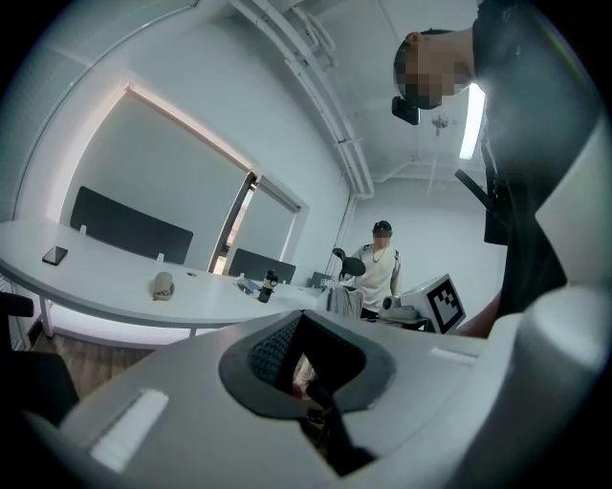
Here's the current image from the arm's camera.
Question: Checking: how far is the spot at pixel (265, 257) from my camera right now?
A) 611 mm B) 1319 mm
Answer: B

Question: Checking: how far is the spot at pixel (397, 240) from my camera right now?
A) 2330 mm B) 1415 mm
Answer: A

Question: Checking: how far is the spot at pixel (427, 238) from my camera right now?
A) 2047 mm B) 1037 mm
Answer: A

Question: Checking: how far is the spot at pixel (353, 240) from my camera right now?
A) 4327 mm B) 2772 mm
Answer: B

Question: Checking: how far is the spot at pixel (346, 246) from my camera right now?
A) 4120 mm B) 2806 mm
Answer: B

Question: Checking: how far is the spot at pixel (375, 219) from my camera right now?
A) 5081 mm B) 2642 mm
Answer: B

